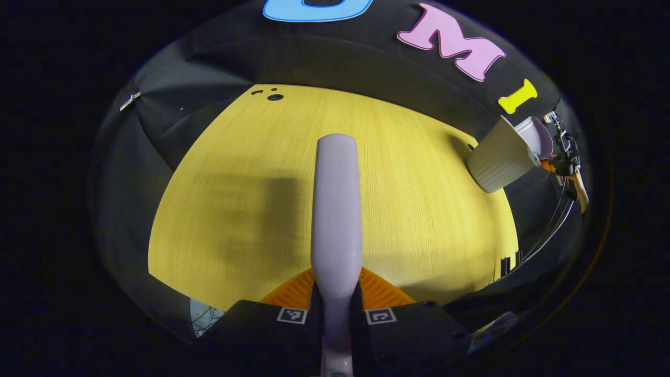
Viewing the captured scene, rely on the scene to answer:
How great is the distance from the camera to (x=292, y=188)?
283 mm

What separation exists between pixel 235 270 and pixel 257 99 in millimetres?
531

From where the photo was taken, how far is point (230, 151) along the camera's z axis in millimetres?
297

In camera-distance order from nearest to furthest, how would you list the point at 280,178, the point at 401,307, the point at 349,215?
the point at 401,307 < the point at 349,215 < the point at 280,178

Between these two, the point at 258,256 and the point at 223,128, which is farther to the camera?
the point at 223,128

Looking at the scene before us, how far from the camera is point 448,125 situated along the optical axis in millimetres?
579

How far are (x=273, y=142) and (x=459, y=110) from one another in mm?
720

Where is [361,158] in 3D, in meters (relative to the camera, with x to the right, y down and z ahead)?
(0.057, -0.084, 0.355)

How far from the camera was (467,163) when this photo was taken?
448 millimetres

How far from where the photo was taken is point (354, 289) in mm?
99

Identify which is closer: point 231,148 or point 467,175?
point 231,148

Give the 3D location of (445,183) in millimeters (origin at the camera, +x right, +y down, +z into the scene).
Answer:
(289, -28, 374)

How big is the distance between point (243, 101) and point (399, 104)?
0.563m

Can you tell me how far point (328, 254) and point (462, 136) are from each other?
82.5 cm

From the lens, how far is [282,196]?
272mm

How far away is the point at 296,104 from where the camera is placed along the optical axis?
1.382 feet

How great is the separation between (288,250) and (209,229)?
0.140 metres

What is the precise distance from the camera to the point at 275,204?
0.860 ft

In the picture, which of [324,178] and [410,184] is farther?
[410,184]

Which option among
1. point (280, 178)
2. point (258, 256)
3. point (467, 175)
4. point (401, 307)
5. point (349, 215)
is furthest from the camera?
point (467, 175)

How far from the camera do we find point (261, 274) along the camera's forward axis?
0.201 meters

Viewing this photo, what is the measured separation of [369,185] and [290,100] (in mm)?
380

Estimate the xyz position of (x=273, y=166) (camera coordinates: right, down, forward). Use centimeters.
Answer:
(-11.8, -5.7, 30.0)
